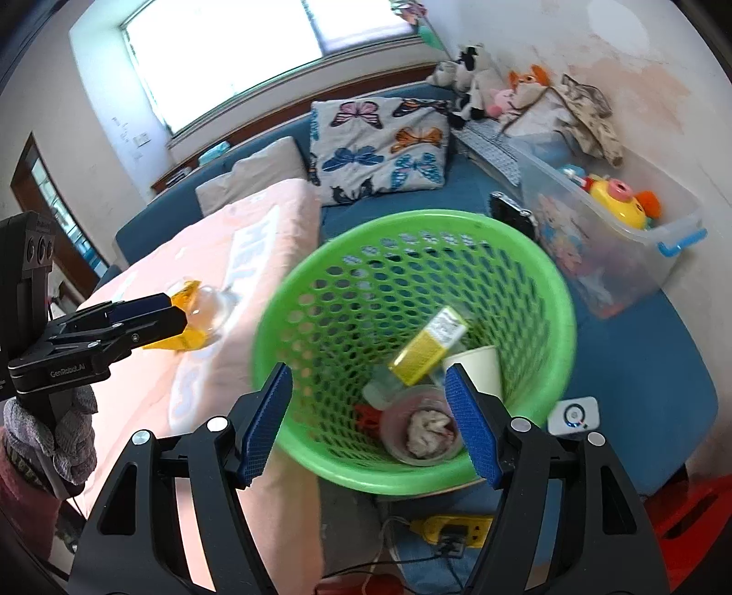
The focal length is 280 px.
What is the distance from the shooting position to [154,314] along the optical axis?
14.1 centimetres

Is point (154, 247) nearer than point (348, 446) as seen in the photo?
No

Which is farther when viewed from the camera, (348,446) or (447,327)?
(447,327)

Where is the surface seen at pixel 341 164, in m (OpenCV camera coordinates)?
(-0.111, -0.529, 1.067)

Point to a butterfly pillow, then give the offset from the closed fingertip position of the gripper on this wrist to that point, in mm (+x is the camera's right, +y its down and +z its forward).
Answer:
[379, 142], offset (43, -653, 896)

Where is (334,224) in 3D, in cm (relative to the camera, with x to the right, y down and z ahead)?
(-12.8, -25.9, 101.6)

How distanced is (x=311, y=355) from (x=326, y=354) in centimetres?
2.8

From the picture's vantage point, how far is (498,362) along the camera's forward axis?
1.012ft

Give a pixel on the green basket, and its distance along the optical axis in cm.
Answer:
(540, 274), 20.5 cm

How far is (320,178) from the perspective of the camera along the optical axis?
110.3 centimetres

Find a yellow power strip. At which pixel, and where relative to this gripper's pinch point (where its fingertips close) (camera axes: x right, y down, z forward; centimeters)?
(432,526), offset (9.3, 30.6, 17.3)

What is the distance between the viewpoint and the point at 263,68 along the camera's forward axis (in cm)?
142.2

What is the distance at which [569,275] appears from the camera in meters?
0.507

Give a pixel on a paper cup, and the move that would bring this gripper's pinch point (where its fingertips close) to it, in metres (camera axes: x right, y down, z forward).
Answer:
(478,371), offset (0.127, 0.053, 0.172)

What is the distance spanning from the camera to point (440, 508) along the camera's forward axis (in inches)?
13.23

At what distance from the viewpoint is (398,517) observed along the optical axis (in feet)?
1.145

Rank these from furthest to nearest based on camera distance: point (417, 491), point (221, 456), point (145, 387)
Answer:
point (145, 387)
point (417, 491)
point (221, 456)

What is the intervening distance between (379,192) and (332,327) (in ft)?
2.709

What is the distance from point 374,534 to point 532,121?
105.4cm

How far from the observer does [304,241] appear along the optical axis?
412 millimetres

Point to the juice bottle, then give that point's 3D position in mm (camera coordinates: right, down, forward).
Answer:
(427, 350), at (68, 65, 316)

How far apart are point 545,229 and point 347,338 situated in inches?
20.99
